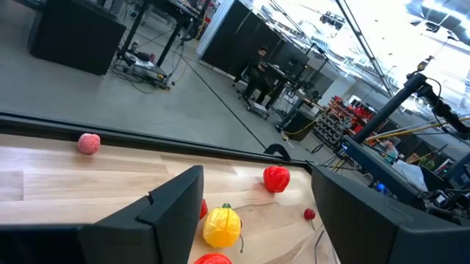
how far forward along the gripper's axis is the yellow fruit relative to the finger tips
Round it.
13 cm.
The gripper should point straight at the yellow fruit. How far must it move in each in-plane direction? Round it.
3 cm to the left, then 14 cm down.
